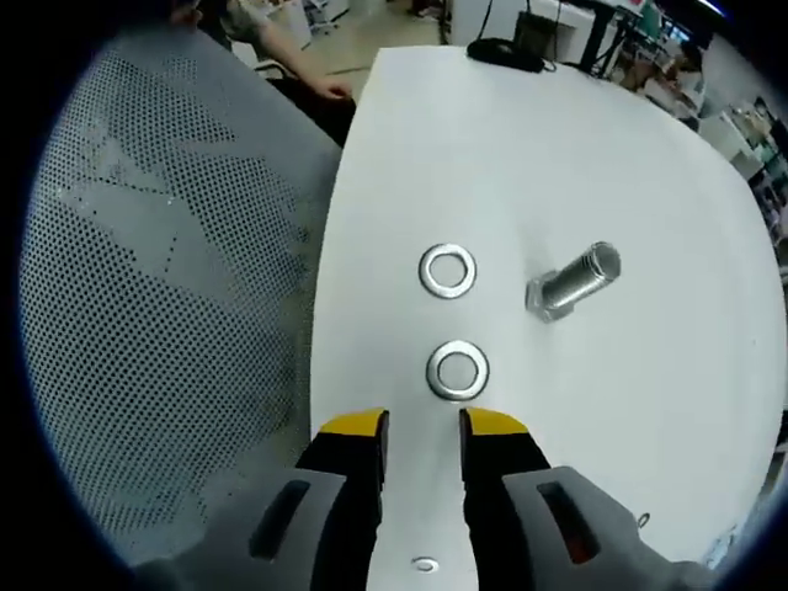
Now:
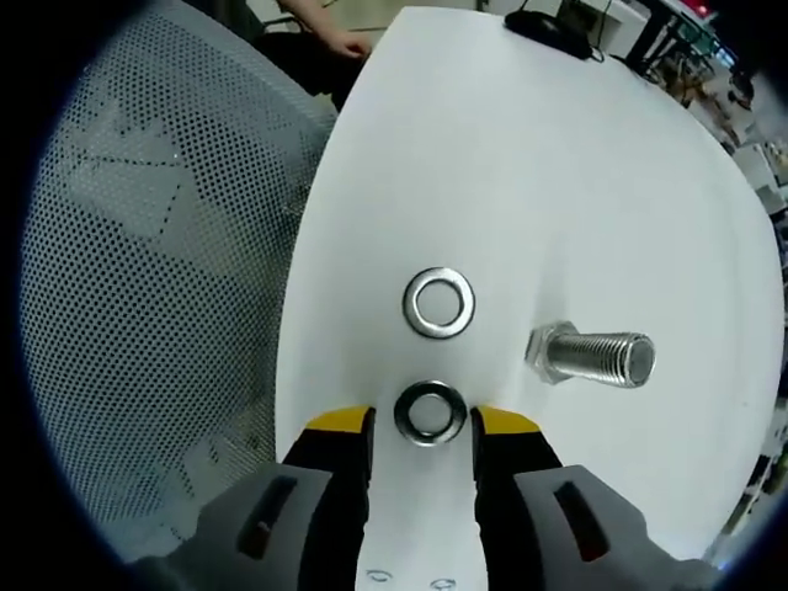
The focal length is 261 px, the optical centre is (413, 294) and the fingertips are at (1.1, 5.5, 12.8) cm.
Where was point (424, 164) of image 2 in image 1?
[419, 169]
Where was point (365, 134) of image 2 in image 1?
[369, 154]
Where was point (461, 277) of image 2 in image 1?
[462, 249]
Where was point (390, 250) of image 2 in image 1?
[403, 234]
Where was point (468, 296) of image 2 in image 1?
[470, 262]
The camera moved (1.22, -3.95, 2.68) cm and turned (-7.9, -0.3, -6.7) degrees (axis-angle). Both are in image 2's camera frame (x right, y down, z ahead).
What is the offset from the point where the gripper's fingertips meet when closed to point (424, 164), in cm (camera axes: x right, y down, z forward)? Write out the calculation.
Same point in image 1: (419, 169)
Lens distortion: small
Without the rotation = (419, 169) rotated by (7.9, 0.3, 6.7) degrees = (439, 123)
Disparity in y = 123 - 164 = -41 px
Pixels from centre = 123 - 294 = -171 px
Depth = (focal length × move down - pixels from centre × move ahead) / disparity = (261 × (-3.95) - (-171) × 2.68) / (-41) = (-1030.95 - (-458.28)) / (-41) = -572.67 / (-41) = 14.0 cm
Right of the camera ≈ 0.7 cm
Down from the camera ≈ -7.7 cm
Offset = (right, down, depth) - fingertips = (0.7, -7.7, 14.0) - (1.1, 5.5, 12.8) = (-0.4, -13.2, 1.2) cm
Would closing now pinch that exact spot? no
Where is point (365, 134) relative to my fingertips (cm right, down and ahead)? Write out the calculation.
Same point in image 1: (369, 154)
Lens distortion: significant, but it mostly cancels in the depth
Without the rotation = (369, 154) rotated by (7.9, 0.3, 6.7) degrees = (387, 99)
Disparity in y = 99 - 134 = -35 px
Pixels from centre = 99 - 294 = -195 px
Depth = (focal length × move down - pixels from centre × move ahead) / disparity = (261 × (-3.95) - (-195) × 2.68) / (-35) = (-1030.95 - (-522.6)) / (-35) = -508.35 / (-35) = 14.5 cm
Right of the camera ≈ -3.1 cm
Down from the camera ≈ -10.5 cm
Offset = (right, down, depth) - fingertips = (-3.1, -10.5, 14.5) - (1.1, 5.5, 12.8) = (-4.2, -16.0, 1.7) cm
Would closing now pinch that exact spot? no
